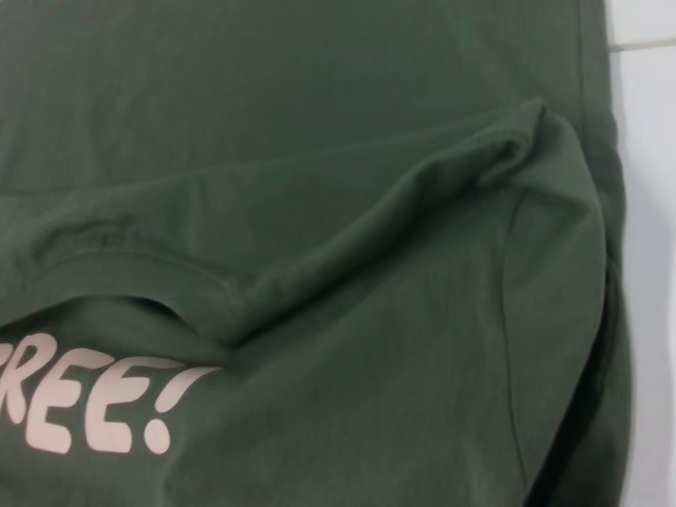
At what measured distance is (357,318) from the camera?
0.882 feet

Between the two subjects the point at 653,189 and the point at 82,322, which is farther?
the point at 82,322

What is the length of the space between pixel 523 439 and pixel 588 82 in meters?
0.16

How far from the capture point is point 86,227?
1.194 feet

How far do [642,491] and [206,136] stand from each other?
0.27 metres

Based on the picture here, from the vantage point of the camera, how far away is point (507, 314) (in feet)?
0.80

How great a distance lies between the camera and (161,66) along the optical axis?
1.348 feet

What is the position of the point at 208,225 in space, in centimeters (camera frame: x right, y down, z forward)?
(-7.0, -1.6, 32.9)

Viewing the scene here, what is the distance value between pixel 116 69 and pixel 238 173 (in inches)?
6.08

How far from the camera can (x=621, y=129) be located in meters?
0.27

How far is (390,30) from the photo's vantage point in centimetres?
34.6

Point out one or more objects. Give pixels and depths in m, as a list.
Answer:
- lettering [97, 412]: 0.292 m
- shirt [318, 127]: 0.332 m

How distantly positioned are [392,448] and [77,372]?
164 millimetres

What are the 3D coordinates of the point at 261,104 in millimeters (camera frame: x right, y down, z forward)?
(-46, -85, 357)

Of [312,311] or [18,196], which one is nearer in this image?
[312,311]

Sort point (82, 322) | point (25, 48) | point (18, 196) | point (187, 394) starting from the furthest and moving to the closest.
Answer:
point (25, 48)
point (18, 196)
point (82, 322)
point (187, 394)

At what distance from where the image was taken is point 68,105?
0.43 metres

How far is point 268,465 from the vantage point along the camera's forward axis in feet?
0.82
